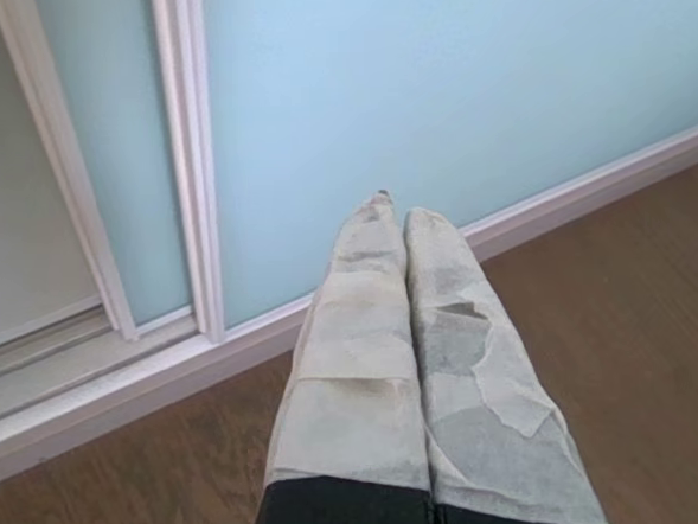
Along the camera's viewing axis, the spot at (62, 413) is 27.3 inches out.
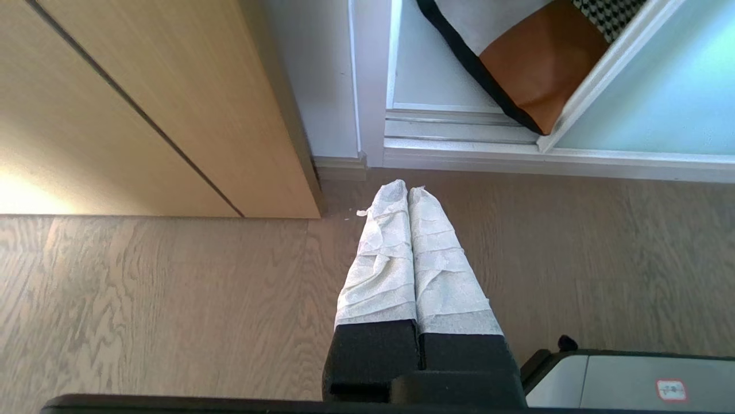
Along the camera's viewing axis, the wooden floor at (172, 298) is 27.1 inches out.
